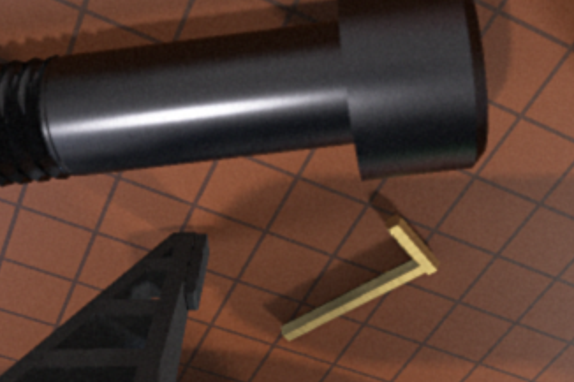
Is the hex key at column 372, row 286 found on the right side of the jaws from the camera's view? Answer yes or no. no
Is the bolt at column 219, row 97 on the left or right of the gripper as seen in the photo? The answer is left.
